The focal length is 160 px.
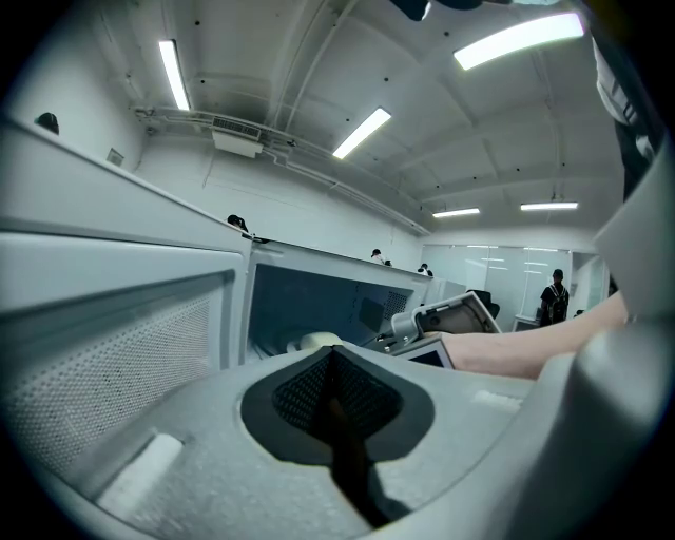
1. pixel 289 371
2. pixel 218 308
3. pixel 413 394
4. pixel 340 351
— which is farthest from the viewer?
pixel 218 308

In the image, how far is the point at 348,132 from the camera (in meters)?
2.66

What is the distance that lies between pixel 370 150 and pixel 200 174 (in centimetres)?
369.8

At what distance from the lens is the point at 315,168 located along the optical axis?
3.10m

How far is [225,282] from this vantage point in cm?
13.8

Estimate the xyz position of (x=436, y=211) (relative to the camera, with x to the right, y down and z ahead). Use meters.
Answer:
(3.200, -1.811, 4.433)

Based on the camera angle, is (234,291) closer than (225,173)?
Yes

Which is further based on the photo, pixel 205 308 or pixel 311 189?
pixel 311 189

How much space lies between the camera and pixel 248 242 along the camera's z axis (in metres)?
0.16

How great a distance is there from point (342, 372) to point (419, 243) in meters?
5.77

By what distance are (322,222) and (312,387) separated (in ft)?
12.40

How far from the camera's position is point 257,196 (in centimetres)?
303.2

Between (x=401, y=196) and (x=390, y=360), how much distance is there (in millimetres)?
4926

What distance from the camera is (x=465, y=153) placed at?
2313mm

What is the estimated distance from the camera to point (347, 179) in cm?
343.3

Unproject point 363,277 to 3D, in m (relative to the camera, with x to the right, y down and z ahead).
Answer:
(0.044, 0.015, 0.250)

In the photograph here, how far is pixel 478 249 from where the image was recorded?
3479 millimetres

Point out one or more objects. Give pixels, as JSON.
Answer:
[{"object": "dish", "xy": [313, 341]}]
